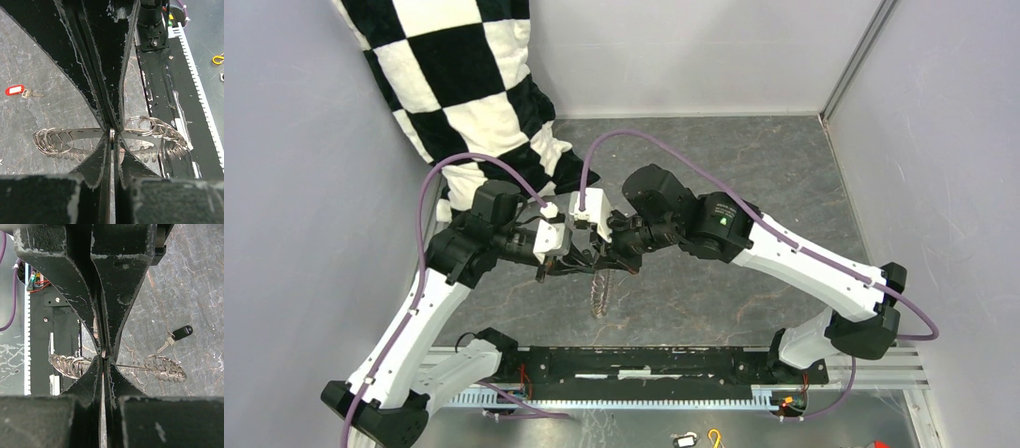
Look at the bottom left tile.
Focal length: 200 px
tcp to the black-headed key at pixel (175,337) along the approach axis, how far Answer: Depth-wise, along the approach, the black-headed key at pixel (175,337) lies in front of the fingers by 19.4 cm.
How far sideways must you move the gripper to be aligned with the black-headed key at pixel (175,337)? Answer: For the fingers to line up with the black-headed key at pixel (175,337), the hand should shift 15.4 cm right.
